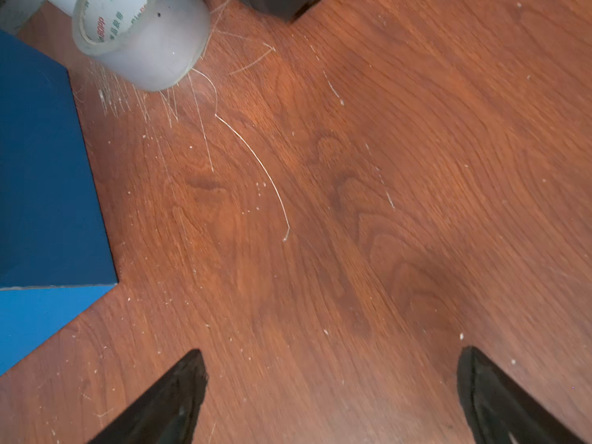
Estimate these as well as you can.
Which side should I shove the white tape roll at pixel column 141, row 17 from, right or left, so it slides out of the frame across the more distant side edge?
left
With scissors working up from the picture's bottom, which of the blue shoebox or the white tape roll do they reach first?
the blue shoebox
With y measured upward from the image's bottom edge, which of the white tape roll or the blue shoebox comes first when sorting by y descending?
the white tape roll
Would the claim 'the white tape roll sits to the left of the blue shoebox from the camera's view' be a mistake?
yes
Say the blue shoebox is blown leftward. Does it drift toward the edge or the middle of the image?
the edge
